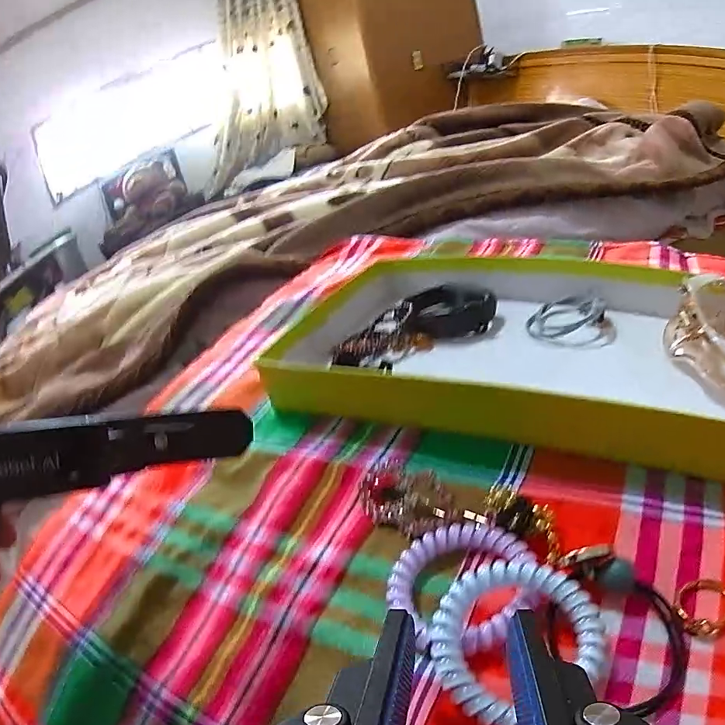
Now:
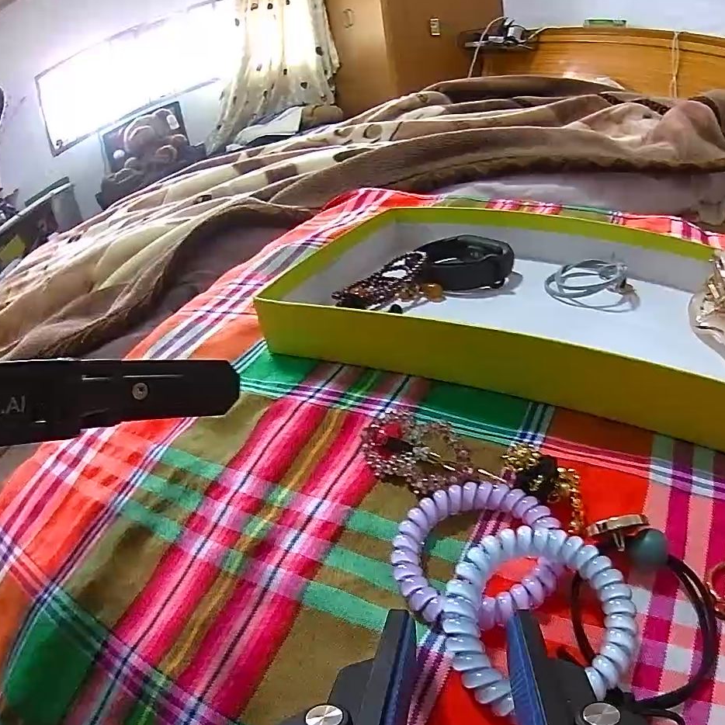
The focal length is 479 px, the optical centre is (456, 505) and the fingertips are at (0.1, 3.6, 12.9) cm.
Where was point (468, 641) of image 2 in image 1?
[455, 662]
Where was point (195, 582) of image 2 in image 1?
[216, 624]
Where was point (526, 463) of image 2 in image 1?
[504, 503]
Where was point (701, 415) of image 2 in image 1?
[669, 446]
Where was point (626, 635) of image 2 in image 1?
[597, 653]
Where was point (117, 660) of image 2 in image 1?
[149, 694]
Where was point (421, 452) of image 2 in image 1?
[411, 498]
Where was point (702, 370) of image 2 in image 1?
[669, 404]
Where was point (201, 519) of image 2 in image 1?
[219, 568]
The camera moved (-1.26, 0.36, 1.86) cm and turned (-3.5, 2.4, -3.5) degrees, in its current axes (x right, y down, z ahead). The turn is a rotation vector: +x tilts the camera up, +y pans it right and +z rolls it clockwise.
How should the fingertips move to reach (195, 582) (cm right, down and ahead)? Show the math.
Same point in image 1: (216, 624)
Lens distortion: too large to triangulate
Estimated depth ≈ 15.1 cm
Right of the camera ≈ -9.3 cm
Down from the camera ≈ 2.7 cm
From the fingertips = (right, down, depth) - fingertips = (-9.3, 2.7, 15.1) - (0.1, 3.6, 12.9) = (-9.4, -0.9, 2.2) cm
Would the fingertips close on that exact spot? no
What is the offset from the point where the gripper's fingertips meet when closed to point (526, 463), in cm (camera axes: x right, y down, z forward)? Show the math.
Same point in image 1: (504, 503)
Lens distortion: small
Corrected for the turn = (504, 503) rotated by (3.5, -2.4, 3.5) degrees = (485, 476)
Shift in x = 485 - 526 = -41 px
Pixels from centre = 485 - 456 = 29 px
Depth = (focal length · move right - pixels from centre · move ahead) / shift = (479 · (-1.26) - 29 · 1.86) / (-41) = (-603.54 - 53.94) / (-41) = -657.48 / (-41) = 16.0 cm
Right of the camera = (x - centre x) · depth / focal length = (526 - 456) · 16.0 / 479 = 2.3 cm
Down from the camera = (y - centre y) · depth / focal length = (463 - 505) · 16.0 / 479 = -1.4 cm
From the fingertips = (right, down, depth) - fingertips = (2.3, -1.4, 16.0) - (0.1, 3.6, 12.9) = (2.2, -5.0, 3.1) cm
Would the fingertips close on that exact spot? no
